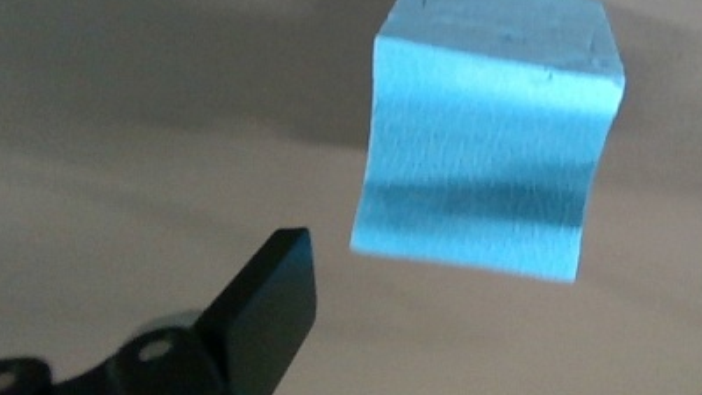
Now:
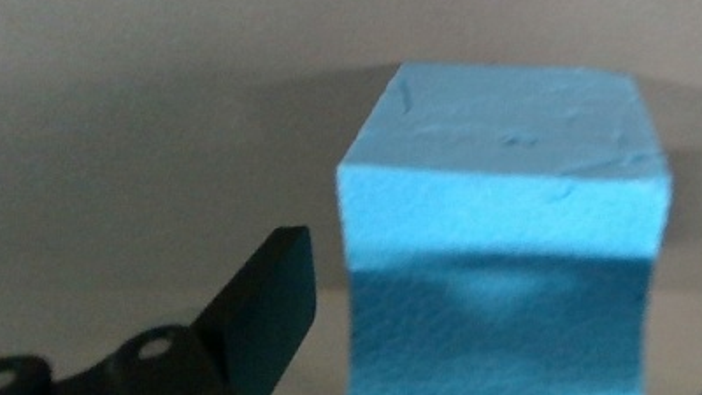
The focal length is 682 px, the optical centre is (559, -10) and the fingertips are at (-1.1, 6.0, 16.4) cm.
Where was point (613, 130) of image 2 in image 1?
[585, 40]
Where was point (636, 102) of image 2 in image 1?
[604, 21]
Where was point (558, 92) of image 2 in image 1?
[544, 5]
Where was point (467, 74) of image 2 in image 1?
out of view
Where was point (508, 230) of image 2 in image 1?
[499, 102]
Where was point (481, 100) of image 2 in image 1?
[483, 4]
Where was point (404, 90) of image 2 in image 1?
out of view
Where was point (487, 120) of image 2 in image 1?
[487, 18]
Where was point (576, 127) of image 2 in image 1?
[557, 33]
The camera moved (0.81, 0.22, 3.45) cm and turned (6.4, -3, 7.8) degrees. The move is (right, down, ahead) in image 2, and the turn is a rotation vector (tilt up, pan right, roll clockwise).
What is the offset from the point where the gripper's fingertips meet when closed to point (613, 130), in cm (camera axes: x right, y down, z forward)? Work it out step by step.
Match in image 1: (585, 40)
Lens distortion: small
Without the rotation = (585, 40) rotated by (-6.4, 3, -7.8) degrees = (633, 111)
Shift in x = 633 − 613 = 20 px
Pixels from centre = 633 − 559 = 74 px
Depth = (focal length × move right − pixels from centre × move ahead) / shift = (682 × 0.81 − 74 × 3.45) / 20 = (552.42 − 255.3) / 20 = 297.12 / 20 = 14.9 cm
Right of the camera = (x − centre x) × depth / focal length = (613 − 559) × 14.9 / 682 = 1.2 cm
Down from the camera = (y − centre y) × depth / focal length = (130 − (-10)) × 14.9 / 682 = 3.1 cm
Offset = (right, down, depth) − fingertips = (1.2, 3.1, 14.9) − (-1.1, 6.0, 16.4) = (2.3, -2.9, -1.5) cm
Between the fingers? no
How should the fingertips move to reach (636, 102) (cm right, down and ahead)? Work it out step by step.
Match in image 1: (604, 21)
Lens distortion: small
Without the rotation = (604, 21) rotated by (-6.4, 3, -7.8) degrees = (650, 89)
Shift in x = 650 − 636 = 14 px
Pixels from centre = 650 − 559 = 91 px
Depth = (focal length × move right − pixels from centre × move ahead) / shift = (682 × 0.81 − 91 × 3.45) / 14 = (552.42 − 313.95) / 14 = 238.47 / 14 = 17.0 cm
Right of the camera = (x − centre x) × depth / focal length = (636 − 559) × 17.0 / 682 = 1.9 cm
Down from the camera = (y − centre y) × depth / focal length = (102 − (-10)) × 17.0 / 682 = 2.8 cm
Offset = (right, down, depth) − fingertips = (1.9, 2.8, 17.0) − (-1.1, 6.0, 16.4) = (3.0, -3.2, 0.6) cm
Between the fingers? no
